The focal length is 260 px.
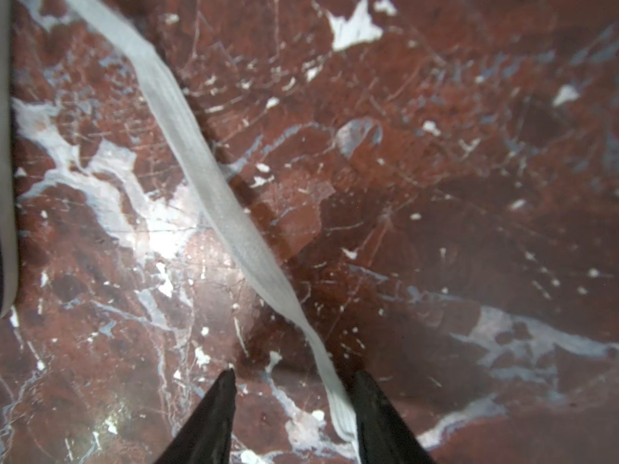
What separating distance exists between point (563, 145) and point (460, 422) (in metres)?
0.091

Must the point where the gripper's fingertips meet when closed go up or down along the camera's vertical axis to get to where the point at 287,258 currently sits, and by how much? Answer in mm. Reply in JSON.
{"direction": "up", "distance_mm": 43}

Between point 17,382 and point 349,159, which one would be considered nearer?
point 349,159

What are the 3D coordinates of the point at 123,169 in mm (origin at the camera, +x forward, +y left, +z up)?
(78, 58, 18)

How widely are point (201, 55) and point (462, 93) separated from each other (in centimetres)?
6.7

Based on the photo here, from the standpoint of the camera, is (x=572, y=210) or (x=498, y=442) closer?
(x=572, y=210)

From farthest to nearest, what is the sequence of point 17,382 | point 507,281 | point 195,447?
point 17,382 → point 507,281 → point 195,447

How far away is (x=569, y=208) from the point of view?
7.4cm

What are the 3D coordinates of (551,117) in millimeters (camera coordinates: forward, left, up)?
(68, -58, 26)

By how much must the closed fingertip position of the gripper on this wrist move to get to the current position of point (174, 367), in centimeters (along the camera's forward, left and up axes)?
(0.8, 4.7, 0.0)

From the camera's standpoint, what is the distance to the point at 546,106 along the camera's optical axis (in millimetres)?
67

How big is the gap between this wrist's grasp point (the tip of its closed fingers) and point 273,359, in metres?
0.009

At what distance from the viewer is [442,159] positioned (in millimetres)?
72

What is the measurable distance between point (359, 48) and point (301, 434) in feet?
0.423

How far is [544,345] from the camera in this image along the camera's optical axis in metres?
0.088

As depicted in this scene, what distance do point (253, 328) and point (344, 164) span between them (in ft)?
0.202

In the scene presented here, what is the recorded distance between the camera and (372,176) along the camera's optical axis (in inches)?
2.93

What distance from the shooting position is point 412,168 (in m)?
0.073

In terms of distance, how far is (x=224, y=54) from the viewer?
67 mm

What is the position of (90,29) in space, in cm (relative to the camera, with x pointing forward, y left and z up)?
(6.6, 5.9, 5.1)

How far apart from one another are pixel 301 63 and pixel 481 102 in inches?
1.79

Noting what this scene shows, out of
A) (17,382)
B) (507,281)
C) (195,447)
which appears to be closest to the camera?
(195,447)

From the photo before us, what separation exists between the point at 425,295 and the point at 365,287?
0.019m

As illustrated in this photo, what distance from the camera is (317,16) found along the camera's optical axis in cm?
6.4

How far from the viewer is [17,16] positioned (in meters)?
0.066

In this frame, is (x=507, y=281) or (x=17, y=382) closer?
(x=507, y=281)

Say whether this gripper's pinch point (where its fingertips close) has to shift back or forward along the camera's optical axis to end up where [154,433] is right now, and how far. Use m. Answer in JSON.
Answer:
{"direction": "forward", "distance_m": 0.022}
